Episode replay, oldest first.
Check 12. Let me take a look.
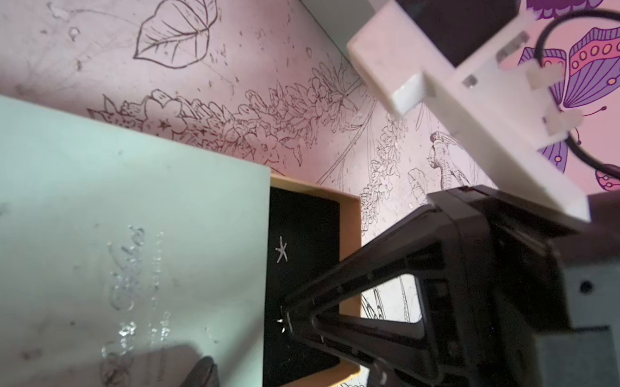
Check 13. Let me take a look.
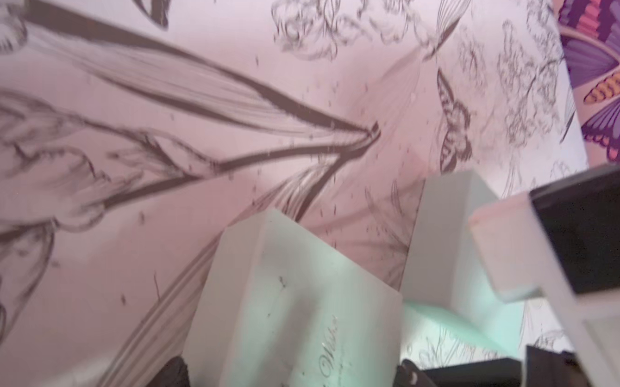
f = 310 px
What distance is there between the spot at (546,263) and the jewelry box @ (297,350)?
0.084 m.
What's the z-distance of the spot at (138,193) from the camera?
0.125 m.
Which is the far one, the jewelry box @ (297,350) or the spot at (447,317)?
The spot at (447,317).
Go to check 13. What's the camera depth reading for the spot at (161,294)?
0.126 m.
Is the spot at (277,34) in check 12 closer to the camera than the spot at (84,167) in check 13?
No.
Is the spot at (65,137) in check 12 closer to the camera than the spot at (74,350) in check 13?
Yes.
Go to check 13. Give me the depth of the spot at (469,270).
0.201 m.
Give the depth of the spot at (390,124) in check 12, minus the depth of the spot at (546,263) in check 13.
0.180 m.
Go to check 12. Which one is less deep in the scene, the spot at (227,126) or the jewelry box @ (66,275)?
The jewelry box @ (66,275).
